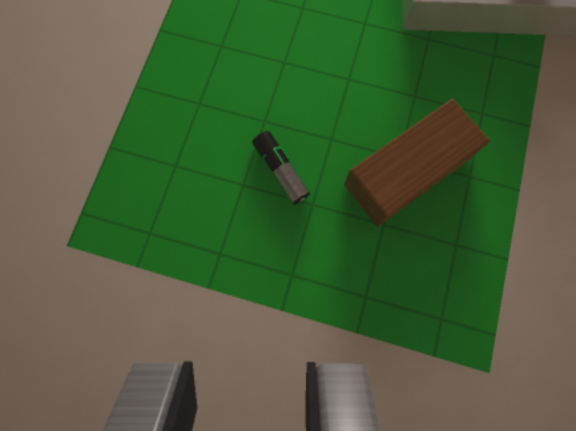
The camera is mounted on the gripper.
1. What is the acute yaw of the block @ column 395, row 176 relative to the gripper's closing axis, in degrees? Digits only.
36
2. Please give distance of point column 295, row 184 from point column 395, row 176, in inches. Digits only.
2.4
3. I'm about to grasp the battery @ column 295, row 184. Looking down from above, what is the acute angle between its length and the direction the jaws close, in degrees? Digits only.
57
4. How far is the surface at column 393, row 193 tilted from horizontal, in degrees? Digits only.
0
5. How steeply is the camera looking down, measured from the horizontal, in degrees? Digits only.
77
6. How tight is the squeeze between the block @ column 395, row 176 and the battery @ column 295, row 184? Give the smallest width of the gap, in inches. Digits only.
0.9
